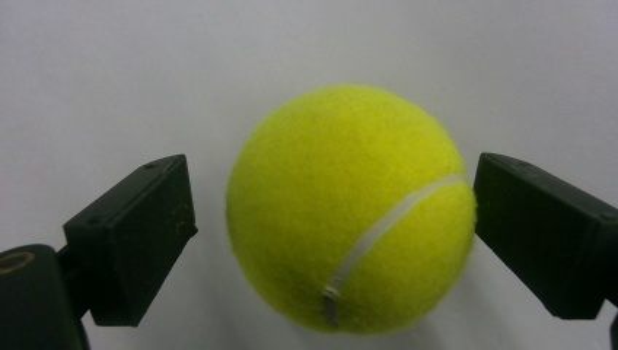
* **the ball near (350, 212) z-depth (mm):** 63
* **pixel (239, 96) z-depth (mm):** 126
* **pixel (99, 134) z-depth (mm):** 128
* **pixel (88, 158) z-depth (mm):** 127
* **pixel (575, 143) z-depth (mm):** 121
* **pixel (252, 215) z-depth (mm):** 71
